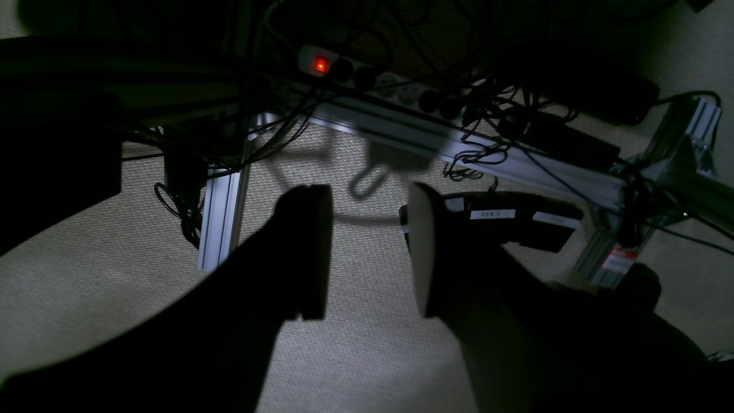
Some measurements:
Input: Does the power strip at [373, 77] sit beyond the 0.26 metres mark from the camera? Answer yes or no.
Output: yes
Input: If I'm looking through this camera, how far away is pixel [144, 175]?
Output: The depth of pixel [144, 175] is 0.68 metres.
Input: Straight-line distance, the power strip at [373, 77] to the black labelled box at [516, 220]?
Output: The power strip at [373, 77] and the black labelled box at [516, 220] are 0.40 metres apart.
